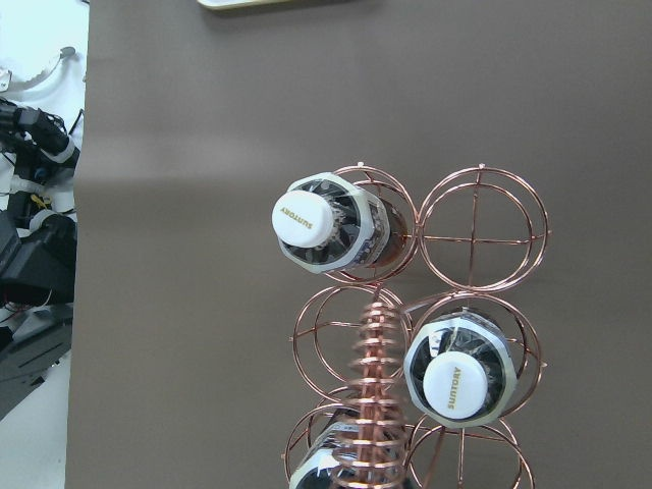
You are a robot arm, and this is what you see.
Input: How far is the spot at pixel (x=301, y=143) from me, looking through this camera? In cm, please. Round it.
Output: Its depth is about 51 centimetres.
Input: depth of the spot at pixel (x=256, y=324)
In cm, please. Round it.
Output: 52 centimetres, roughly.
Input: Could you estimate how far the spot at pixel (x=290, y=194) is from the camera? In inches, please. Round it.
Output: About 11 inches.
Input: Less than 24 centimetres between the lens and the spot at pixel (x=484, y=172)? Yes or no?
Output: No
